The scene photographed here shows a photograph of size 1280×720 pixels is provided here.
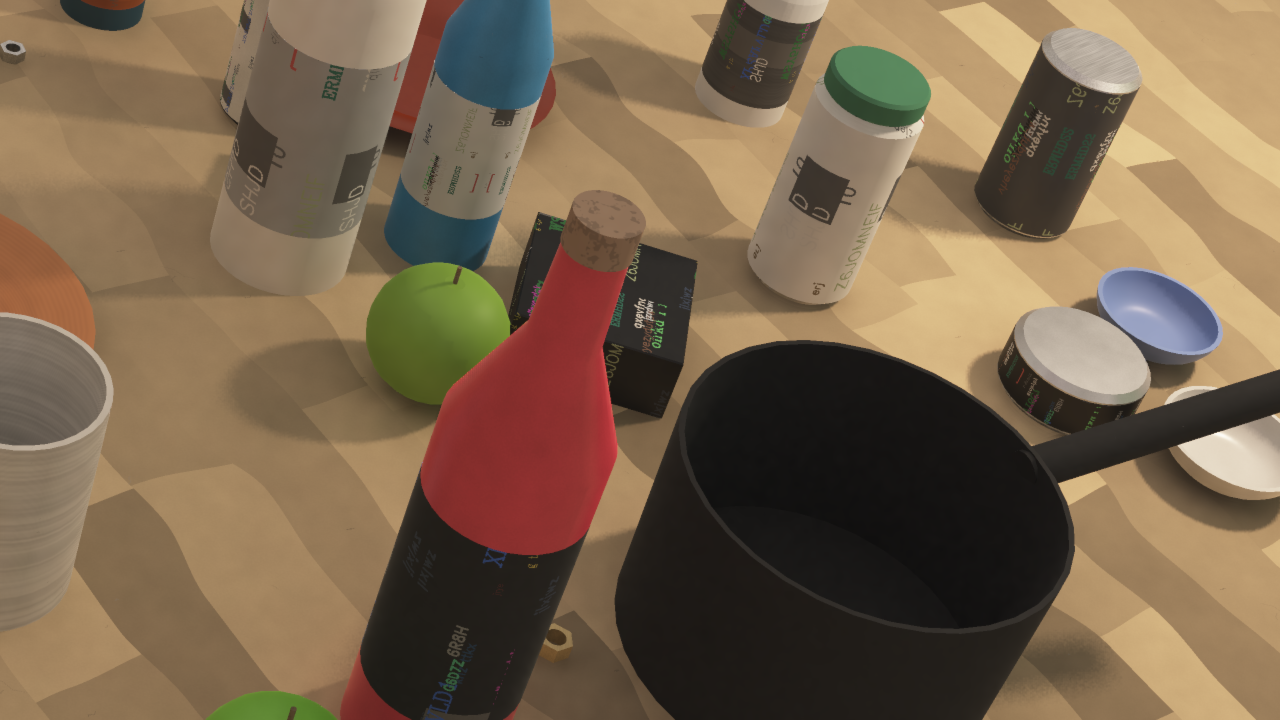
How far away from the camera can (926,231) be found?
1.669 metres

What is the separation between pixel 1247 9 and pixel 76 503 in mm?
1166

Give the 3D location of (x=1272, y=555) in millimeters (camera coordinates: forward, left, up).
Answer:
(1520, -359, -111)

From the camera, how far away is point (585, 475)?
1.095 meters

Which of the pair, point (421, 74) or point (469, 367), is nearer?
point (469, 367)

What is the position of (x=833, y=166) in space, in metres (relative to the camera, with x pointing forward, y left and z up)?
(1.505, -0.109, 0.109)

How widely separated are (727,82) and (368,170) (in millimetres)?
351

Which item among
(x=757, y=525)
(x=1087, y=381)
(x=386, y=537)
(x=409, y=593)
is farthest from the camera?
(x=1087, y=381)

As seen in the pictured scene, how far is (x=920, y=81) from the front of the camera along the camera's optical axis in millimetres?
1509

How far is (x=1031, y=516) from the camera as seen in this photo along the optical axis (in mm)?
1330

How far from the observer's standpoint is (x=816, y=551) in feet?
4.584

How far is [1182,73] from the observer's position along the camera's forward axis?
1929 mm

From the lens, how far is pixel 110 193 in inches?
57.28

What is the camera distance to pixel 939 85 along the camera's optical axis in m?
1.811

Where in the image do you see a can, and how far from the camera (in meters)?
[1057,132], 1.646 meters

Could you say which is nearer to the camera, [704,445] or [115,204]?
[704,445]

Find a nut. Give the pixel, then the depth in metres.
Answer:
(12, 52), 1.514 metres

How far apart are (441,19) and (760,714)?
593 mm

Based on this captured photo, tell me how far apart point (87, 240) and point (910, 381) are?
1.443ft
